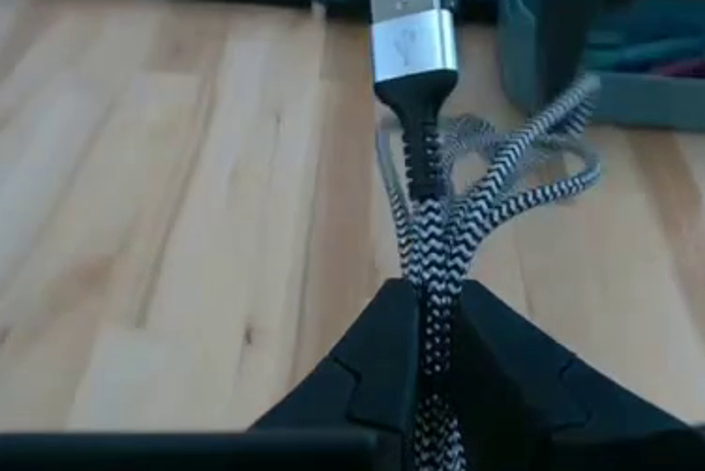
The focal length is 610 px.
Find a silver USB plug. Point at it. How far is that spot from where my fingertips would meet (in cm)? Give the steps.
Where the fingertips would meet: pixel (435, 312), depth ~ 11.0 cm
Silver USB plug: pixel (415, 49), depth ~ 11.1 cm
Ahead = object depth - fingertip depth = 11.1 - 11.0 = 0.1 cm
Right of the fingertips ~ -0.4 cm
Down from the fingertips ~ -4.8 cm
Total distance = sqrt(ahead**2 + right**2 + down**2) = sqrt(0.1**2 + (-0.4)**2 + (-4.8)**2) = 4.8 cm
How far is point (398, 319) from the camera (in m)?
0.09
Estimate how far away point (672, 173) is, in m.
0.42
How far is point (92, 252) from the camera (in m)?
0.34
